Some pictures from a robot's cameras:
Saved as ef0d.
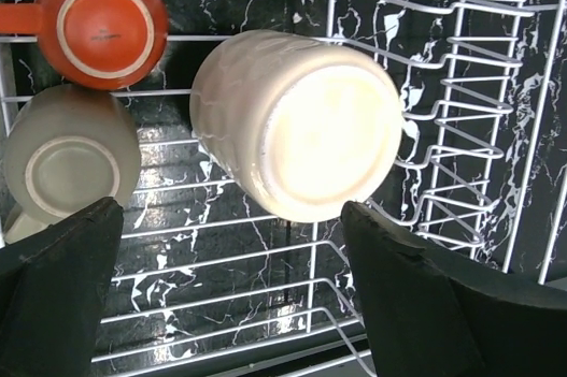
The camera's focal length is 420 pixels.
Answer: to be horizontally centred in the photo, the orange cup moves right.
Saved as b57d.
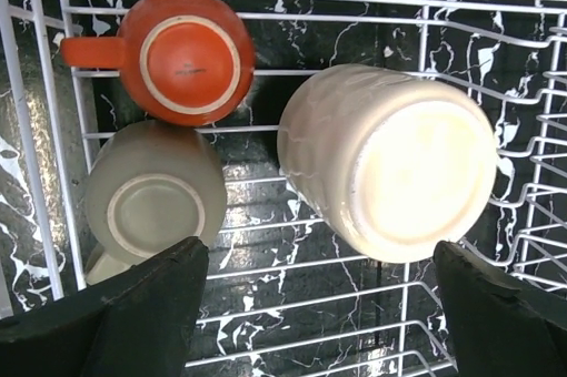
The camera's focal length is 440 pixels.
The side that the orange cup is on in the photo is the left.
